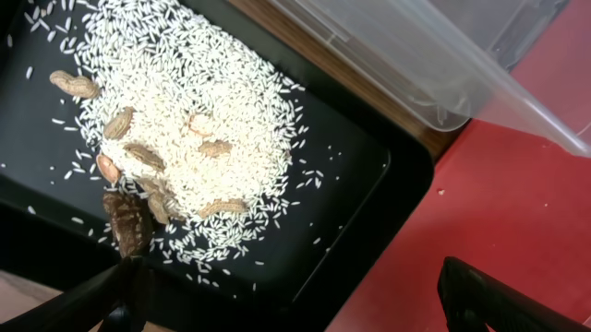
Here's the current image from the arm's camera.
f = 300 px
**Question:** quick one: wrist camera frame, up or down for the fingers to point at the black tray at 308,277
A) up
B) down
**Answer:** B

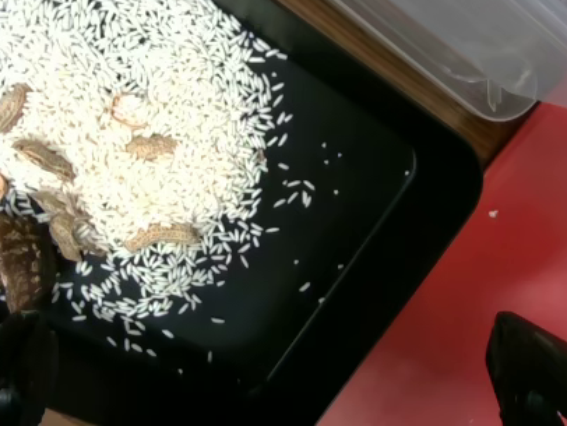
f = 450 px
**Question:** quick one: wrist camera frame, up or down for the fingers to point at the black tray at 291,344
A) down
B) up
**Answer:** A

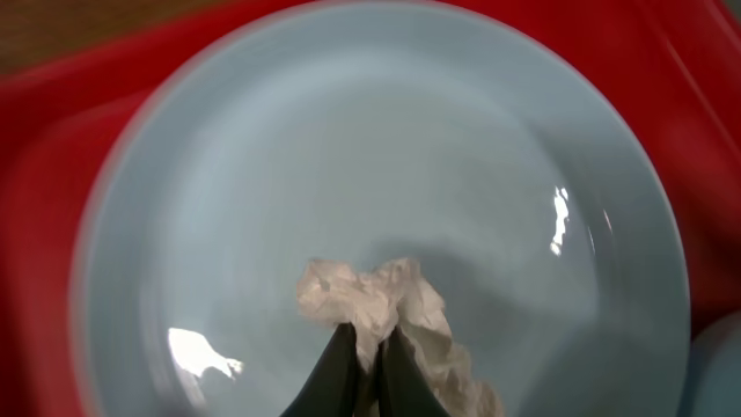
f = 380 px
**Question:** quick one: wrist camera frame, up or down for the fingers to point at the red tray at 654,50
A) up
B) down
**Answer:** A

